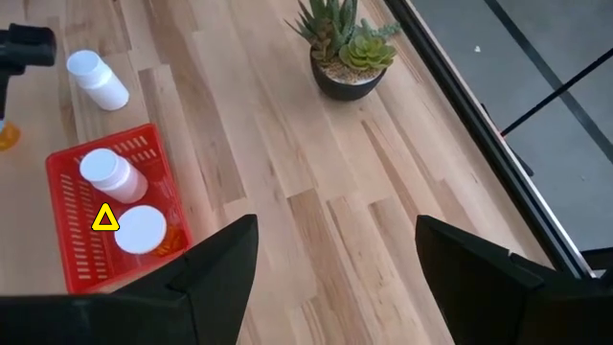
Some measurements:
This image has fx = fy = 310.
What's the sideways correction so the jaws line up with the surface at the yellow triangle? That's 24.8 centimeters to the left.
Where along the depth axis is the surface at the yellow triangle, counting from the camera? The depth is 35.6 centimeters.
